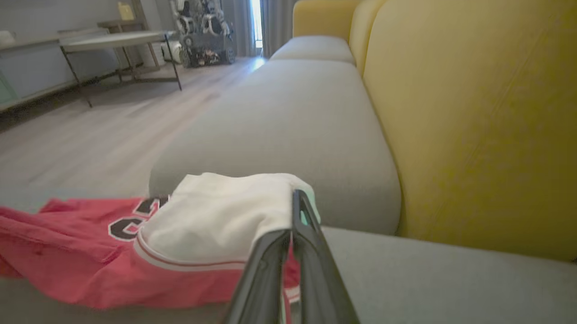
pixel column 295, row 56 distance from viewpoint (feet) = 4.8
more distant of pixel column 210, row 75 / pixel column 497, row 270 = pixel column 210, row 75
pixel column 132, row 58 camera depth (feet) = 8.0
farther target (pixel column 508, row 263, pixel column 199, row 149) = pixel column 199, row 149
